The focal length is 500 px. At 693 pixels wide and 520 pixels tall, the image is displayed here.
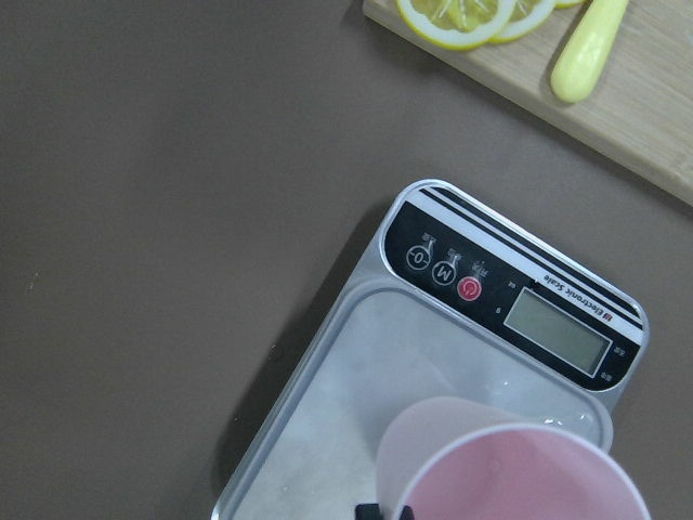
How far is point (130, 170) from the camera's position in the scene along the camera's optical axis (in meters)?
0.249

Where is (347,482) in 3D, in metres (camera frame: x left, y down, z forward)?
(0.000, 0.098, 0.224)

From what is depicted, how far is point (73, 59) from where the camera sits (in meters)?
0.245

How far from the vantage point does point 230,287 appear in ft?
0.833

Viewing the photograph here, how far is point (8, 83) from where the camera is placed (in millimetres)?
242

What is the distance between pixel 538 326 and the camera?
24.7 cm

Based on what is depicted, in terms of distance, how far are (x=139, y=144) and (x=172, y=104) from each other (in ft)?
0.085

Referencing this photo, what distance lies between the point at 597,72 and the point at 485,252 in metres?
0.105

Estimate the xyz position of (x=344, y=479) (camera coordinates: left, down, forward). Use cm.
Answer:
(0.1, 9.6, 22.4)

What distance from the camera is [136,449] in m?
0.250

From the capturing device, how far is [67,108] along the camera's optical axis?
0.805ft

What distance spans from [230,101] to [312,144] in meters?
0.046

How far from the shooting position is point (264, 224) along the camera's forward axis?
0.837 ft

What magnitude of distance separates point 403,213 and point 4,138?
0.643 ft

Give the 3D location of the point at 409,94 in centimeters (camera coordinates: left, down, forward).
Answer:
(-3.3, -8.7, 26.2)

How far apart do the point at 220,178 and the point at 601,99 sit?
0.644 feet

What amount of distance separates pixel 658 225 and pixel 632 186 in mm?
26

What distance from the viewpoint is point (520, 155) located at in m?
0.268
